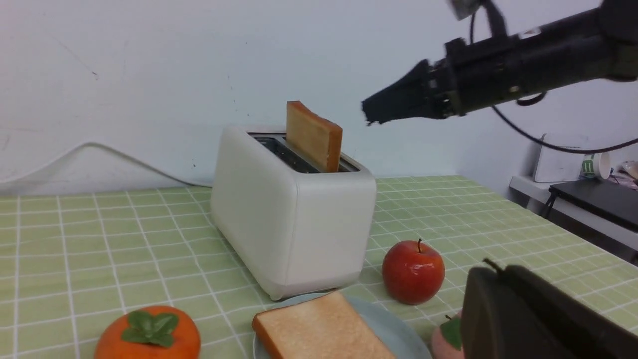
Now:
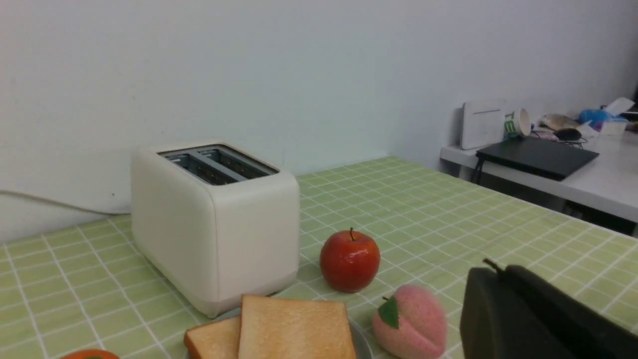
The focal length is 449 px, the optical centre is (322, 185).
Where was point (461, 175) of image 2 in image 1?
[530, 208]
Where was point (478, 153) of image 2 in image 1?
[552, 188]
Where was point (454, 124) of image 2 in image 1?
[530, 154]
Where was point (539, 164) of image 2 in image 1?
[616, 210]
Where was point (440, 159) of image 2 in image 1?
[509, 188]
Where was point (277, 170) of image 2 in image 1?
[358, 168]
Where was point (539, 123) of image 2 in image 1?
[619, 169]
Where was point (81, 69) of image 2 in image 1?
[189, 44]
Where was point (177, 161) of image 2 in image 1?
[264, 144]
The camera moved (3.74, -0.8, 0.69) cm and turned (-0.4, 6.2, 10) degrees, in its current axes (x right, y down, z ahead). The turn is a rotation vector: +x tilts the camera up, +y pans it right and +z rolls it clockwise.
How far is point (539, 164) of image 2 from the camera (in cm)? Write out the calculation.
In image 1: (616, 210)
Lens distortion: small
Without the rotation = (616, 210) rotated by (0.4, -6.2, -10) degrees = (551, 161)
Parallax in x = 551 − 539 = 12 px
Pixels from centre = 551 − 322 = 229 px
Depth = (focal length × move right − pixels from centre × move ahead) ÷ parallax = (449 × 3.74 − 229 × 0.69) ÷ 12 = (1679.26 − 158.01) ÷ 12 = 1521.25 ÷ 12 = 126.8 cm
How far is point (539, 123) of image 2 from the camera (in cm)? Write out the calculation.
In image 1: (619, 169)
Lens distortion: small
Without the rotation = (619, 169) rotated by (0.4, -6.2, -10) degrees = (547, 123)
Parallax in x = 547 − 539 = 8 px, too small to triangulate
Estimated depth ≈ 174.9 cm
